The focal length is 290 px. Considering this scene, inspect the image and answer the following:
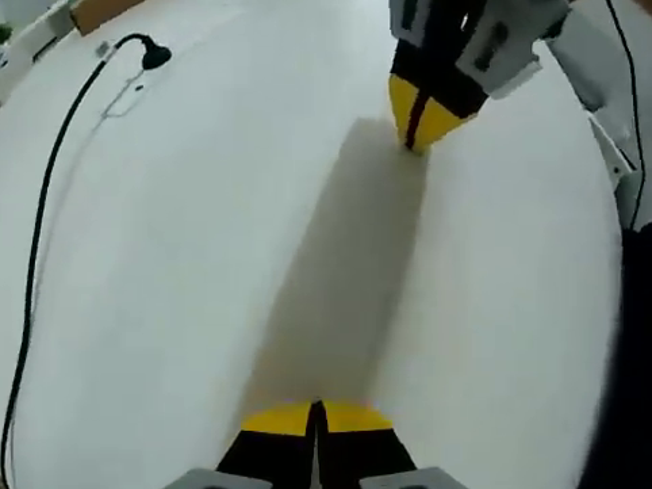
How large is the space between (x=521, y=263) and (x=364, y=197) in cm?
12.5

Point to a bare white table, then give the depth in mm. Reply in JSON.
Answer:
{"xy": [176, 282], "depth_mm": 158}

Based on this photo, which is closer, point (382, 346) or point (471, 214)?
point (382, 346)

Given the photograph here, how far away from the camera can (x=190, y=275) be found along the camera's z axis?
160 mm

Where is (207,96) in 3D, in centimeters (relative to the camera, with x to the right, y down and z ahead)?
(-10.4, -13.3, 21.6)

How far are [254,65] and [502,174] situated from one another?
243 mm

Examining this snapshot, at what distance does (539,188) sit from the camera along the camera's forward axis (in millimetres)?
201

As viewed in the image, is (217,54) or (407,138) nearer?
(407,138)

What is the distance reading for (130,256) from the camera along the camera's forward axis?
6.37 inches

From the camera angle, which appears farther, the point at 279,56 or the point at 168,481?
the point at 279,56

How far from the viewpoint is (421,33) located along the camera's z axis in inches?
4.17

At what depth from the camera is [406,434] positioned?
132mm

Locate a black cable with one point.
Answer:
[34,255]

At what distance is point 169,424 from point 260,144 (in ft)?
0.642

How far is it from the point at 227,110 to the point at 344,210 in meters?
0.132

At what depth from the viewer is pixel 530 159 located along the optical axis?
0.213 meters

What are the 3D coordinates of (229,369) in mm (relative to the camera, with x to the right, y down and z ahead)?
(-54, 68, 142)

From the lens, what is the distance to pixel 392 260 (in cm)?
16.8

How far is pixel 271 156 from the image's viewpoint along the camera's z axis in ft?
0.630
